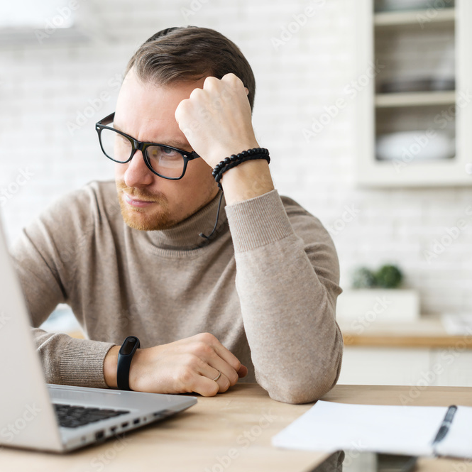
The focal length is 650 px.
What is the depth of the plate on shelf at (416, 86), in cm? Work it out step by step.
Edge pixels: (377, 86), (455, 83)
Real span across the line of sight ~ 33.2 cm
Apparent span = sqrt((455 - 377)**2 + (86 - 83)**2) = 78 px
Distance from the camera = focal length * real span / apparent span = 650 * 33.2 / 78 = 276.7 cm
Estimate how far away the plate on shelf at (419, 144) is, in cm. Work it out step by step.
Edge pixels: (375, 148), (455, 144)
Real span across the line of sight ~ 33.9 cm
Apparent span = sqrt((455 - 375)**2 + (148 - 144)**2) = 80 px
Distance from the camera = focal length * real span / apparent span = 650 * 33.9 / 80 = 275.4 cm
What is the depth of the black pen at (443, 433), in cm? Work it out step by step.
Edge pixels: (455, 405), (433, 452)
Real span across the line of sight ~ 6.5 cm
Apparent span = sqrt((455 - 433)**2 + (452 - 405)**2) = 52 px
Distance from the camera = focal length * real span / apparent span = 650 * 6.5 / 52 = 81.2 cm
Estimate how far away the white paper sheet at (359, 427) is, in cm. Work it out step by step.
Edge pixels: (273, 436), (432, 444)
Real span across the line of sight ~ 19.4 cm
Apparent span = sqrt((432 - 273)**2 + (444 - 436)**2) = 159 px
Distance from the camera = focal length * real span / apparent span = 650 * 19.4 / 159 = 79.3 cm
